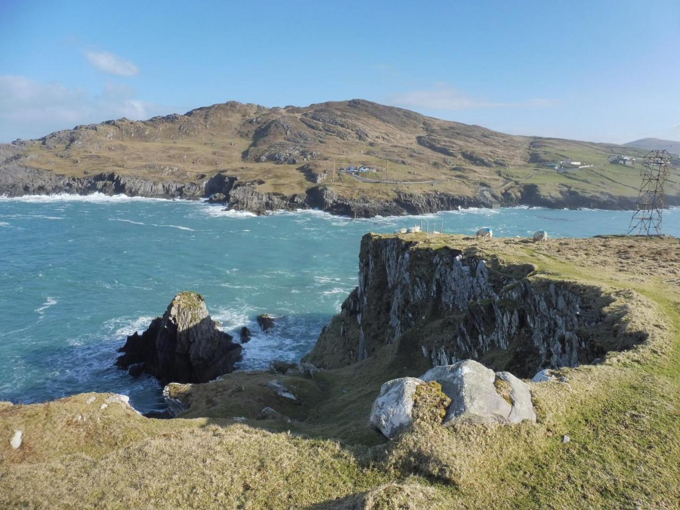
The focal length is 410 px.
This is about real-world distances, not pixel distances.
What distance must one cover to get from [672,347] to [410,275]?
27.3m

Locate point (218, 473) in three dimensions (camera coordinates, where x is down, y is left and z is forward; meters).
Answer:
(7.21, 4.01, 13.52)

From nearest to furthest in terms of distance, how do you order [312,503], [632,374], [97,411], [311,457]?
[312,503] → [311,457] → [632,374] → [97,411]

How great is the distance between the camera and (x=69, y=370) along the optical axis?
46.9 m

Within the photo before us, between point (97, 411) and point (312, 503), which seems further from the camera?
point (97, 411)

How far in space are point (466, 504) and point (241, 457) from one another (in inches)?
301

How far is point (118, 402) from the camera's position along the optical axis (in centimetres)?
2219

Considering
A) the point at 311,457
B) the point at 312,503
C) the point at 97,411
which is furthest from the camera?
the point at 97,411

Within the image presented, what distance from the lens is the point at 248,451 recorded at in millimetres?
14805

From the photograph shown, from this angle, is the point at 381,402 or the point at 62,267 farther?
the point at 62,267

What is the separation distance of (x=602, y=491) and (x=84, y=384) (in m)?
48.9

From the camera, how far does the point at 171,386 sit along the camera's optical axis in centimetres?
3281

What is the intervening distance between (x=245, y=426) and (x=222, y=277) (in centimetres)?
6273

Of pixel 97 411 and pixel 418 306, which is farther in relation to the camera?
pixel 418 306

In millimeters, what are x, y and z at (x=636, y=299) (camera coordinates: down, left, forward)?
(2587, -17071, 23578)

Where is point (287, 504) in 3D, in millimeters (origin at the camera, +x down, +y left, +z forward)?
(7250, 1521, 11891)

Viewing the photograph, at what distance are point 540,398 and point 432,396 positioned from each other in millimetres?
4004

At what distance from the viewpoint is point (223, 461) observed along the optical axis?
14148 mm

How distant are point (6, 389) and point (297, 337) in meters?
32.6

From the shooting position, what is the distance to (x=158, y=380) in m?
47.9

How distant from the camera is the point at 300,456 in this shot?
1426 centimetres

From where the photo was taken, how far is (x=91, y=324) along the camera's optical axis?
57.6 metres

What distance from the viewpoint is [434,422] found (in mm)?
13867
